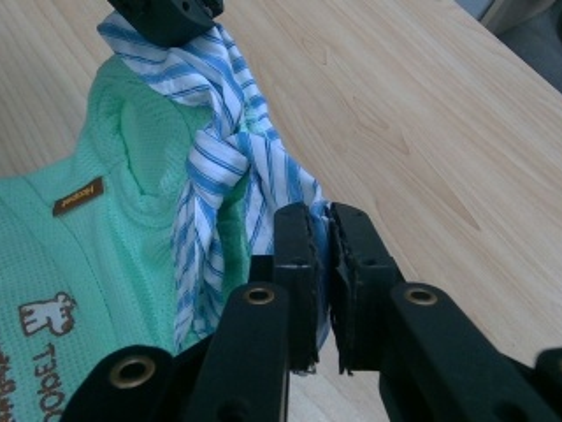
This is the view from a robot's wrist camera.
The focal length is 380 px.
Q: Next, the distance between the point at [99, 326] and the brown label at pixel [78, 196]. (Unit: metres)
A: Roughly 0.074 metres in a straight line.
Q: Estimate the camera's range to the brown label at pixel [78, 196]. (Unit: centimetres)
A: 21.1 centimetres from the camera.
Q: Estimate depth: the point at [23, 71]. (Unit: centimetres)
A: 25.1 centimetres or so.
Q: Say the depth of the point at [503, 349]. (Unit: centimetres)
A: It's roughly 21.9 centimetres from the lens.
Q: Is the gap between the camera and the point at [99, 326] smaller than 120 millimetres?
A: No.
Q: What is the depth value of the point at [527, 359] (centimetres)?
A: Depth: 21.9 centimetres.
